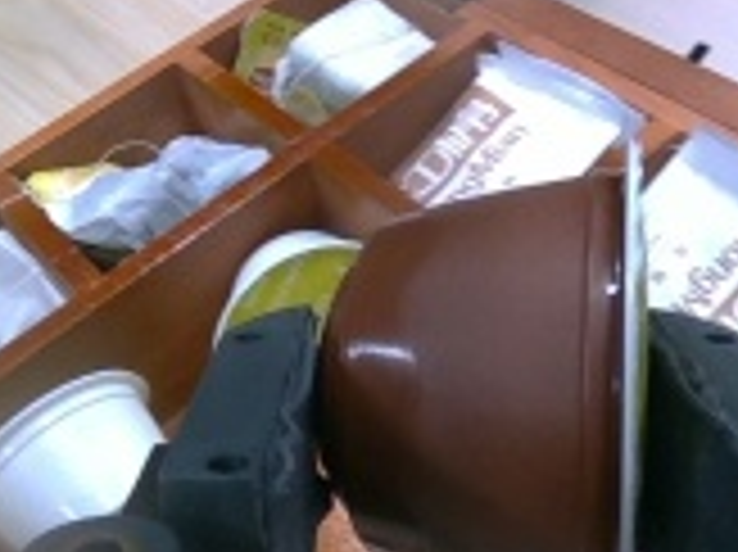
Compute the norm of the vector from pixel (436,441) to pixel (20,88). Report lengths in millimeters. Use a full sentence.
Measured point to point, pixel (436,441) and pixel (20,88) are 344 millimeters apart.
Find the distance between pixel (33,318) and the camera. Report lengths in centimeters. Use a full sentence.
Seen from the camera, pixel (33,318) lies at a depth of 24.3 centimeters.
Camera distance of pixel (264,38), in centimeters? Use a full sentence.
From the lens, pixel (264,38) is about 30.2 centimeters away.
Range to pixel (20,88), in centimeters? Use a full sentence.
The distance from the camera to pixel (20,88) is 39.0 centimeters.
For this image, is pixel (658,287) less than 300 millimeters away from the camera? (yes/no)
yes
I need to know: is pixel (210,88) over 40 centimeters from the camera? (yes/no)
no
